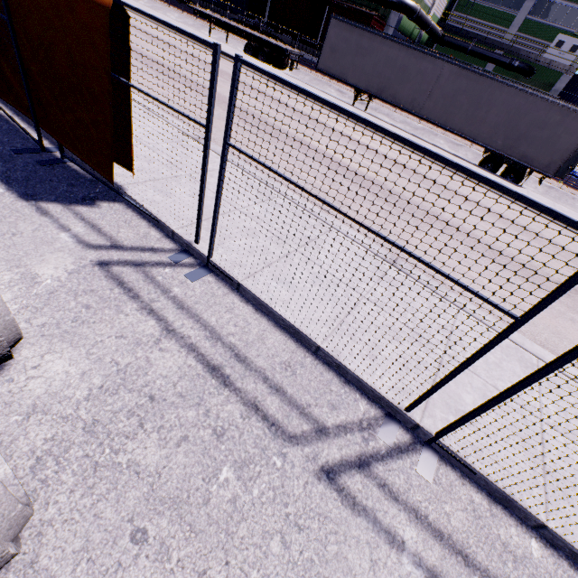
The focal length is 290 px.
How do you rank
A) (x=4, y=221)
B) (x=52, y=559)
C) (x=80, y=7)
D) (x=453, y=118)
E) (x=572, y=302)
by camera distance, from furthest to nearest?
(x=453, y=118)
(x=572, y=302)
(x=4, y=221)
(x=80, y=7)
(x=52, y=559)

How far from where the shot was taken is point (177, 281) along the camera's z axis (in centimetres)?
349

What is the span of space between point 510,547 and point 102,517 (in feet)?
10.6

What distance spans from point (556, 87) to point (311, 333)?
49917mm

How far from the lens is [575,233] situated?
38.8 feet

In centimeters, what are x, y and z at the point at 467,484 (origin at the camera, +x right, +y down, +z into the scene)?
(169, 185, 274)

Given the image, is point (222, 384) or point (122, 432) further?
point (222, 384)

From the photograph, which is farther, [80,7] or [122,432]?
[80,7]

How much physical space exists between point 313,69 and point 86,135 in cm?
2794

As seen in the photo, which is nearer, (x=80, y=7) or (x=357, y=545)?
(x=357, y=545)

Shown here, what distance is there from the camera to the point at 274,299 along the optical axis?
140 inches

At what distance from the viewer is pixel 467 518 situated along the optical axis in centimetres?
252

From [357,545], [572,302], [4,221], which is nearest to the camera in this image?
[357,545]

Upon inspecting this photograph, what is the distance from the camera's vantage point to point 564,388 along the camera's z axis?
13.0ft

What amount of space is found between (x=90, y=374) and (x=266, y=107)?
12477 mm

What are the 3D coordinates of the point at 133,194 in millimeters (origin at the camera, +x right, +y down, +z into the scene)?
(-2291, -1388, 4250)

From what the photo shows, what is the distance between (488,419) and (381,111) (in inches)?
984

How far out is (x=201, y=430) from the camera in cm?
240

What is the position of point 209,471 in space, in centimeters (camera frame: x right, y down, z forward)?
(-60, 140, 221)

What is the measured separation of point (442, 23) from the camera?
115 ft

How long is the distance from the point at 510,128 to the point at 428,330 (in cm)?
1667

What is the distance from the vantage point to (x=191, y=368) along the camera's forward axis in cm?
275

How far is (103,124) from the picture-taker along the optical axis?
353 centimetres
